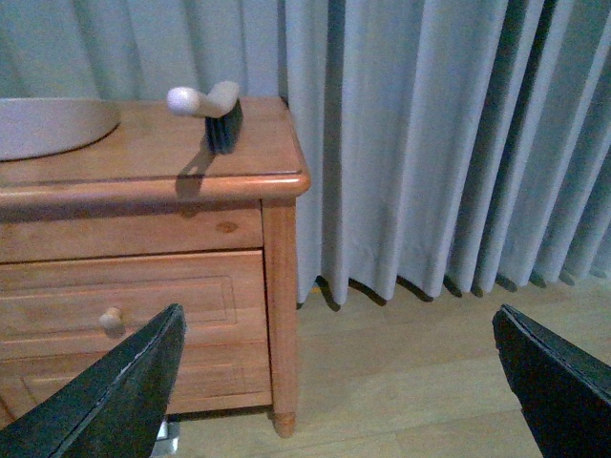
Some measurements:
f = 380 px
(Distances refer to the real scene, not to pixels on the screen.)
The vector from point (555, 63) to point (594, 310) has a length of 26 inches.
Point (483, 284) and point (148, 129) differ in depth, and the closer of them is point (148, 129).
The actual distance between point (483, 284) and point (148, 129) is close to 34 inches.
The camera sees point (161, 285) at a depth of 18 inches.
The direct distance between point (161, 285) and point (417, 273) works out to 27 inches.
